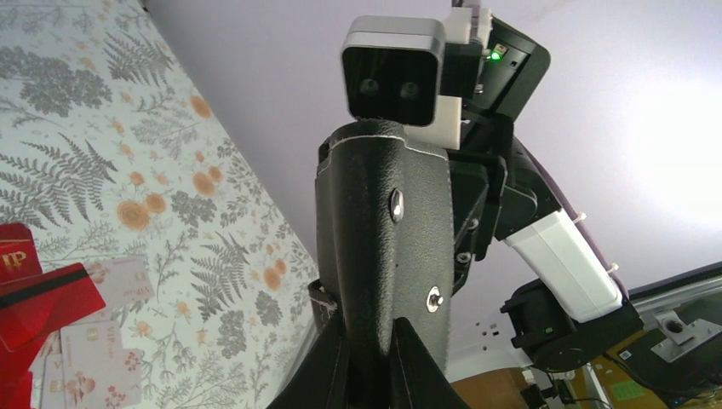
(1) Does the point at (162, 230) appear closer to the camera than the credit cards at (37, 294) in this picture?
Solution: No.
(2) the depth at the point at (48, 313)?
Solution: About 335 mm from the camera.
(3) Is the point at (660, 244) more in the foreground than the point at (450, 80)?
Solution: No.
(4) Tell me the distance from the viewpoint to the point at (54, 204).
Solution: Close to 382 mm.
